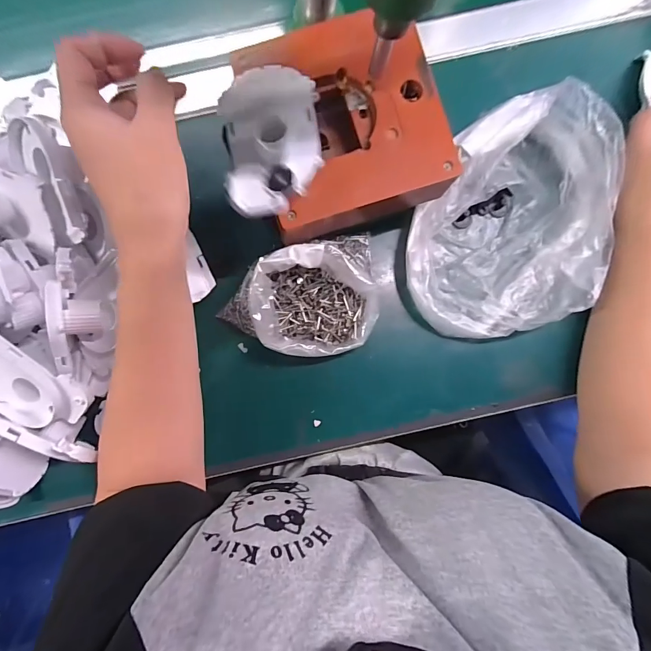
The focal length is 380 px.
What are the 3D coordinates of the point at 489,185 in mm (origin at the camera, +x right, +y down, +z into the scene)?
(147, -125, 371)

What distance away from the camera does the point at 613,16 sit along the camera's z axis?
0.424 meters

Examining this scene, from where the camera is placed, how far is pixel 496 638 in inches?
7.53

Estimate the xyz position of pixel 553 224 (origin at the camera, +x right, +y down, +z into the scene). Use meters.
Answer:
(0.209, -0.092, 0.381)

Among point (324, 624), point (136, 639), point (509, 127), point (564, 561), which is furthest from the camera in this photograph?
point (509, 127)

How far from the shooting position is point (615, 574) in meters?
0.212

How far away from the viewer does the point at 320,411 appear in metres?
0.364

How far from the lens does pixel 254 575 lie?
0.687 ft

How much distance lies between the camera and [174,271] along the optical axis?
0.232 metres

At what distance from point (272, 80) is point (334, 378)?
0.247 m

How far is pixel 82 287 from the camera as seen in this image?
0.313m

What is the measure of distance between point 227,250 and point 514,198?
0.924 feet

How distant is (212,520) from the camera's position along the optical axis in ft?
0.815

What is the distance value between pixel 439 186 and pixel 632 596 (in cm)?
31.3

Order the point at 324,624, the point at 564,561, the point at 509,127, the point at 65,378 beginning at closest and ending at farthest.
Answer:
1. the point at 324,624
2. the point at 564,561
3. the point at 65,378
4. the point at 509,127

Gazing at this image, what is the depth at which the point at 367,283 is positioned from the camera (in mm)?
344

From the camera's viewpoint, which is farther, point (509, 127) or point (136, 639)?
point (509, 127)

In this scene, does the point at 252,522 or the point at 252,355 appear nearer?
the point at 252,522

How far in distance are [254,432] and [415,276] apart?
21.1 cm

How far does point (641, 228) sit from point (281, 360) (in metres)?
0.342

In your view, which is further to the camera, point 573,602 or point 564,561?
point 564,561

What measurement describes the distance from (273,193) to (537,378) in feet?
0.989

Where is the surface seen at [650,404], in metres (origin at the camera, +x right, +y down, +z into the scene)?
(0.265, 0.067, 0.331)
